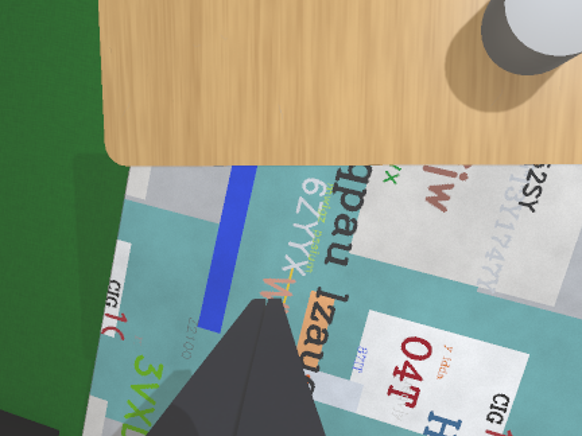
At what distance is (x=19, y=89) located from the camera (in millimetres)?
1181

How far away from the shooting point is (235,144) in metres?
0.202

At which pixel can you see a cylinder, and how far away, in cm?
(555, 4), 14.7 cm

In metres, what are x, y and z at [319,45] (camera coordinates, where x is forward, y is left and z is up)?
(0.190, -0.017, 0.099)

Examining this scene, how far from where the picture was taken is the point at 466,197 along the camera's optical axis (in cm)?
18.5

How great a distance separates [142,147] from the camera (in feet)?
0.695

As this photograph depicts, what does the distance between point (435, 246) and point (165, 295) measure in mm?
171

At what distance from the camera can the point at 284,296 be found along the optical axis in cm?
20.6

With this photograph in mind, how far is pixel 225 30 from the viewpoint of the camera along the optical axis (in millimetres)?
197

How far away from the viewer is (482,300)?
0.189m

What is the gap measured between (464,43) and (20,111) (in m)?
1.473

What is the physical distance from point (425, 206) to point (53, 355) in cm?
152.1

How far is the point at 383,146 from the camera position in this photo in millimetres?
189

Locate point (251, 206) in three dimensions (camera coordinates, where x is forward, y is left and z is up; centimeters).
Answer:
(20.5, 2.4, 0.7)

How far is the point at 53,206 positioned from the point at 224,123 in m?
1.279
